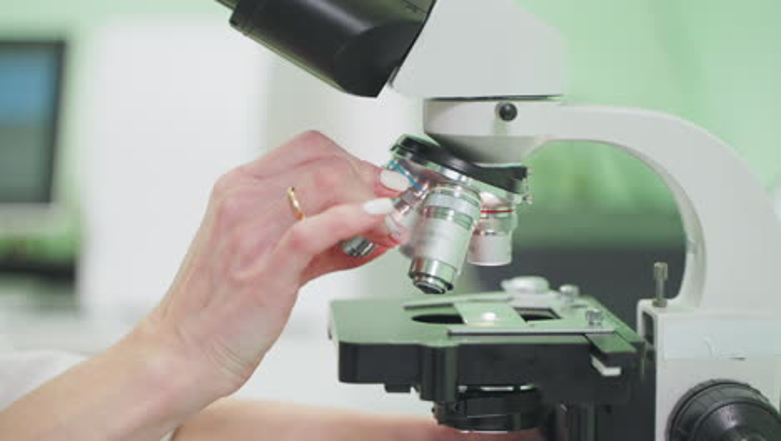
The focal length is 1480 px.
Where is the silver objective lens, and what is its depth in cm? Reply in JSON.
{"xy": [443, 236], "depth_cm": 56.0}
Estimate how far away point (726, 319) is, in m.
0.628
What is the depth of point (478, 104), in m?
0.581
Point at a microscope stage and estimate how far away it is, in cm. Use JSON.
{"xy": [488, 346], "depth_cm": 58.5}
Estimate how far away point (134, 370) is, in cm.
62.3
